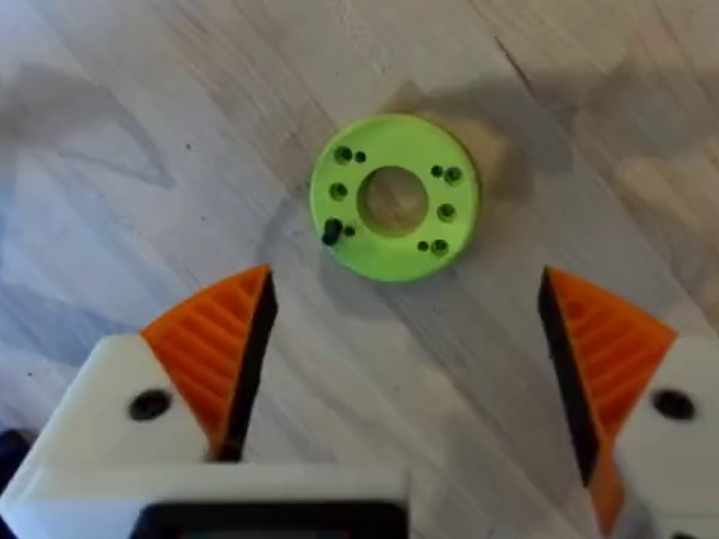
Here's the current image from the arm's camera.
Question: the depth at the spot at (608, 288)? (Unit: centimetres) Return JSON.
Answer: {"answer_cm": 29.1}

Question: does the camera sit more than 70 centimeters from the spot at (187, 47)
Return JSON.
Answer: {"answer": false}

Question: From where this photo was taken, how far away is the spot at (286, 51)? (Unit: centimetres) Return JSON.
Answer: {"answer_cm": 28.9}

